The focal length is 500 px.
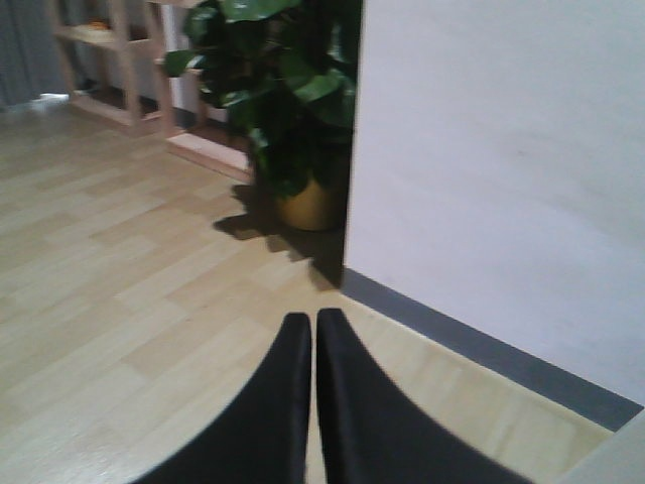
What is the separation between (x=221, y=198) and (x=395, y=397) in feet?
7.068

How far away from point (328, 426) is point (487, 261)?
1238mm

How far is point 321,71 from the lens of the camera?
1457 mm

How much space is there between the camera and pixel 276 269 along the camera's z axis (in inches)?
68.26

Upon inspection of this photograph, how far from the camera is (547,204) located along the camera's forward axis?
1.107 meters

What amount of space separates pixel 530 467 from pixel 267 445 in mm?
1264

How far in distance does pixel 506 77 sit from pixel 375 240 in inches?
22.80

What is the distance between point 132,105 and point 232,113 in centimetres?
137.3

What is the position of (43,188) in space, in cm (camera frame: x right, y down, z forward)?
(-116.4, -14.4, 219.0)

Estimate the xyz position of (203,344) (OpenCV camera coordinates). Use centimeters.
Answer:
(-30.4, 34.7, 140.8)

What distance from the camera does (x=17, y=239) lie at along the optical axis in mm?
1828

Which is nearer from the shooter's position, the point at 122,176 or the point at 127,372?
the point at 127,372

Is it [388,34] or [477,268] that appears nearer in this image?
[388,34]

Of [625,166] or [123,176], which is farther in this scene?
[123,176]

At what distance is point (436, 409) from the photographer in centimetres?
124.1

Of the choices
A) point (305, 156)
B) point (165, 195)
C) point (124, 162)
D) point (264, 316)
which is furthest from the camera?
point (124, 162)

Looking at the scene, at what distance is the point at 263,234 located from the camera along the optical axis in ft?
6.354

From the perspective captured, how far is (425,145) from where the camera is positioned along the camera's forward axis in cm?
124.2

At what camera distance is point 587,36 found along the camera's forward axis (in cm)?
94.8

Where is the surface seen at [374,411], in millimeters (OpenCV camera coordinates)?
(10, 29, 76)

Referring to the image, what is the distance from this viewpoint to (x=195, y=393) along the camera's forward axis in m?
1.257

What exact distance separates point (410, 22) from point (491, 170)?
0.388 meters

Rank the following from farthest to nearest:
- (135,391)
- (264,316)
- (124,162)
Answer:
(124,162)
(264,316)
(135,391)
